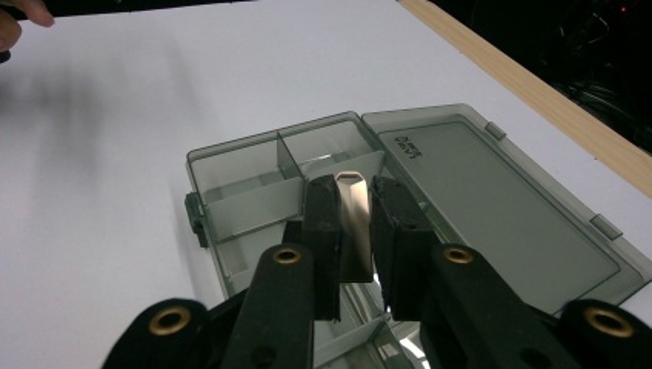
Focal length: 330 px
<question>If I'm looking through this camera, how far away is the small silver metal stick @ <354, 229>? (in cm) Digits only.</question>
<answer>9.3</answer>
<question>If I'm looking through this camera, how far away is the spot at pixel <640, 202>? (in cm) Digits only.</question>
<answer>28.5</answer>
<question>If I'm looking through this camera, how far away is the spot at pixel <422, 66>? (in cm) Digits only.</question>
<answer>39.5</answer>
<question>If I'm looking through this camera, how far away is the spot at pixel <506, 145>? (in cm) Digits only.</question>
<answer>30.5</answer>
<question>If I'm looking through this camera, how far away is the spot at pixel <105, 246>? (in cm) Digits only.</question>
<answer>21.8</answer>
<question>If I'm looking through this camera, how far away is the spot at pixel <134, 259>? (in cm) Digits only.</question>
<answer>21.4</answer>
